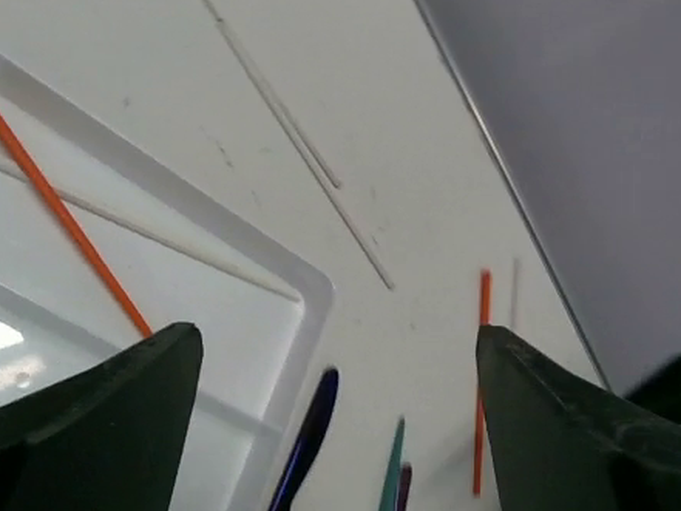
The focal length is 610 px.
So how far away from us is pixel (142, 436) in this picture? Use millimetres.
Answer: 113 millimetres
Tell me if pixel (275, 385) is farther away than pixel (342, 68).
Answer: no
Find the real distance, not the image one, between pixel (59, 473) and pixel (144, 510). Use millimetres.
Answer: 36 millimetres
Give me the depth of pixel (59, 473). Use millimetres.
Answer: 84 millimetres
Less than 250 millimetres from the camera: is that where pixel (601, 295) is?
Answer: no
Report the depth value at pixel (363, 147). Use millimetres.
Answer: 491 millimetres
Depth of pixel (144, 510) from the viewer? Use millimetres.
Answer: 115 millimetres
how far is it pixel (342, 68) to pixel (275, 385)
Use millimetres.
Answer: 269 millimetres
